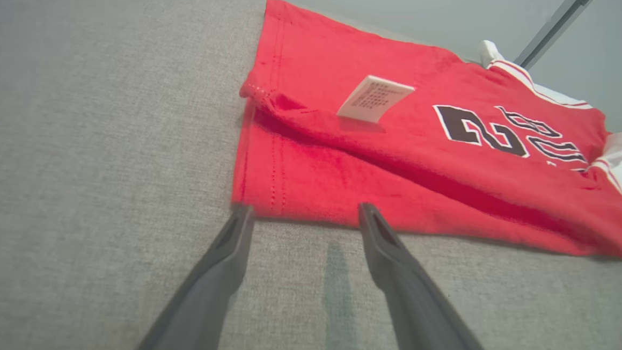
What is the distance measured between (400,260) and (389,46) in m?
0.259

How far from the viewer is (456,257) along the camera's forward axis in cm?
14.1

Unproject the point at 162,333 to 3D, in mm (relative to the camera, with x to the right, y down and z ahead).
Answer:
(-32, 34, 55)

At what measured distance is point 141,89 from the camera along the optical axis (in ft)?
0.497

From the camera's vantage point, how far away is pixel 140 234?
0.349ft

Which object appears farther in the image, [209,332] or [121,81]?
[121,81]

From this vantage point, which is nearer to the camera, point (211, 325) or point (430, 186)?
point (211, 325)

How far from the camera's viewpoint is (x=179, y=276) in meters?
0.102

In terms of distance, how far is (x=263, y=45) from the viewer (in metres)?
0.209

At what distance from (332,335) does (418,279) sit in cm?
5.5

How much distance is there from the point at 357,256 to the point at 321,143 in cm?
6.0

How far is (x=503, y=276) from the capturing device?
0.466 feet

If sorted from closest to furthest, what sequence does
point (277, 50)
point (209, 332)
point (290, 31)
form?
1. point (209, 332)
2. point (277, 50)
3. point (290, 31)

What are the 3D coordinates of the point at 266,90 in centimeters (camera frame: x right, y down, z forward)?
(-2.3, -4.3, 13.5)

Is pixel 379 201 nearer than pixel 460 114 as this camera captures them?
Yes

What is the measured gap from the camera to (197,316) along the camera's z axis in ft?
0.201

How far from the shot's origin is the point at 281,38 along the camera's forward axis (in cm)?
22.4

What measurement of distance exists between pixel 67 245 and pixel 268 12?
24.3 cm

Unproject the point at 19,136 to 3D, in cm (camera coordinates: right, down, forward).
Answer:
(-13.6, -1.8, 11.6)

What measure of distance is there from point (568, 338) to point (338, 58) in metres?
0.241

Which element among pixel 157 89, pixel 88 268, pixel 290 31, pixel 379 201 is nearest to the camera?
pixel 88 268

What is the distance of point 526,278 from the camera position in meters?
0.145
